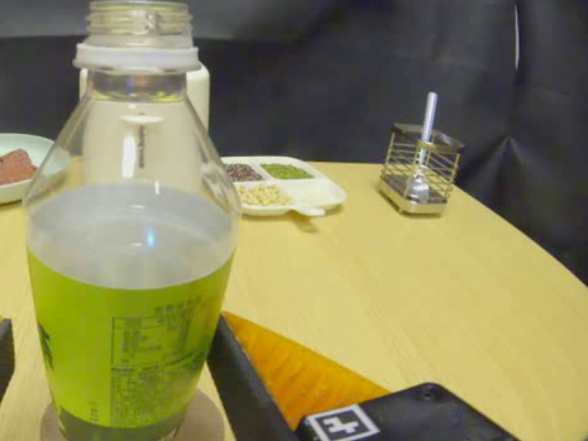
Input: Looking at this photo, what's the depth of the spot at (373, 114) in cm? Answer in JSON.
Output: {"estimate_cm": 76.9}
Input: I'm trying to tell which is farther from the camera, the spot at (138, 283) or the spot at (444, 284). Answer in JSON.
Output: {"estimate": "spot at (444, 284)"}
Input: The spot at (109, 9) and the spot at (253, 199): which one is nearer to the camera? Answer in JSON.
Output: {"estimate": "spot at (109, 9)"}
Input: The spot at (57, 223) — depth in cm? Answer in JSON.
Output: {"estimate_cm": 9.1}
